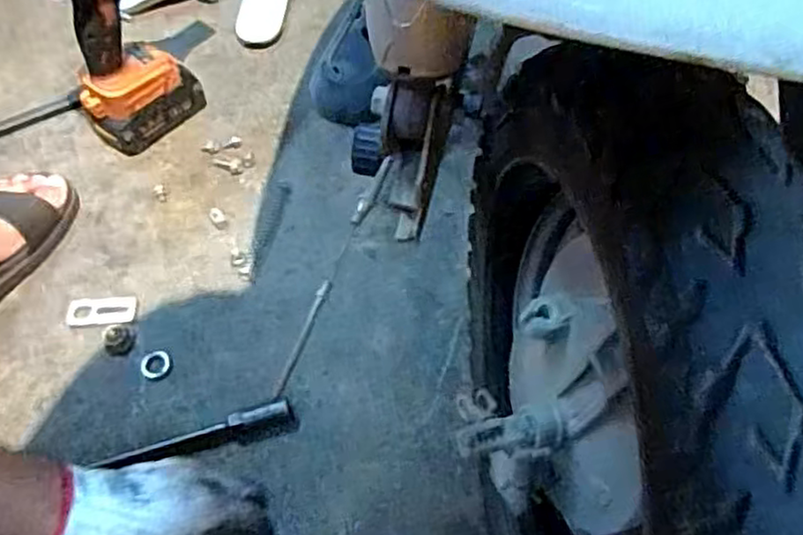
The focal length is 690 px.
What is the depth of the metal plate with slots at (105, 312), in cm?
63.5
